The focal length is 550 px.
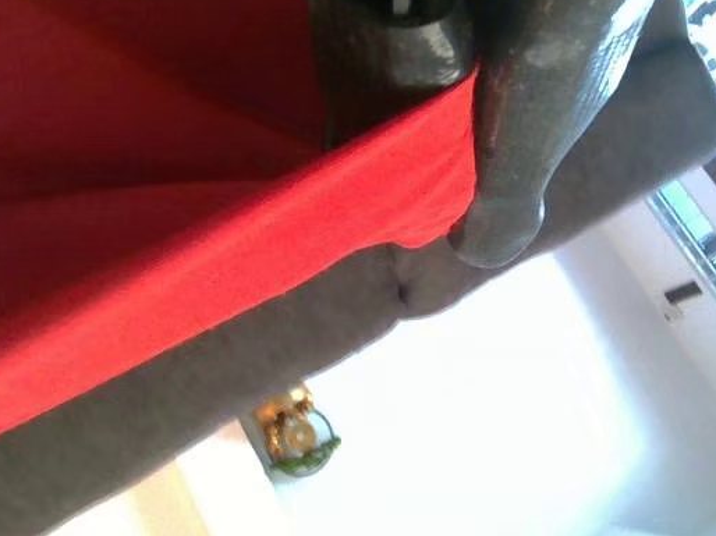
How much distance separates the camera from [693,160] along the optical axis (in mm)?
862

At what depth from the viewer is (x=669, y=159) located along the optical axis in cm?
84.8

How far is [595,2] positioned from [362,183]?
2.8 centimetres

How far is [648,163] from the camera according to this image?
32.98 inches

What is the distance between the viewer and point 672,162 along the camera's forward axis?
2.793 ft

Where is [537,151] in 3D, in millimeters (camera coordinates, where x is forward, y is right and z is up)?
(61, 20, 13)

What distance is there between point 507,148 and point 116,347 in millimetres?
52

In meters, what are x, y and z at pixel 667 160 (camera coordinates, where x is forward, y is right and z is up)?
(0.848, 0.500, 0.173)

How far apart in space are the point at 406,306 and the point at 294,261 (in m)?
0.71

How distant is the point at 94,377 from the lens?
0.07 metres

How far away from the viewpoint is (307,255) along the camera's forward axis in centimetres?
6.6

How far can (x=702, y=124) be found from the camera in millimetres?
862

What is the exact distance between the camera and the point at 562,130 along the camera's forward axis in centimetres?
5.9

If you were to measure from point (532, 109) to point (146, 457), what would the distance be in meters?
0.68

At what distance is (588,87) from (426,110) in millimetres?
18

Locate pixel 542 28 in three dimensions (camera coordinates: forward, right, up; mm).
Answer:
(51, 18, 23)

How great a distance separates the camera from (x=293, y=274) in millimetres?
70
